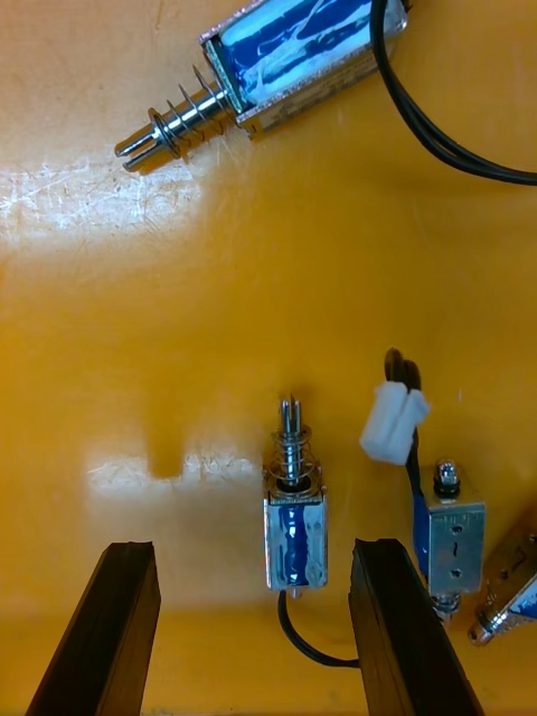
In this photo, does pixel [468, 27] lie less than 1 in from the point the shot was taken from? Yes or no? No
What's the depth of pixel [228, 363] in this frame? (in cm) About 10.5 cm
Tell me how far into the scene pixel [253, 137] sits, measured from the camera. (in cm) About 8.4 cm
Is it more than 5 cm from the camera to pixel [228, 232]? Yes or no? Yes
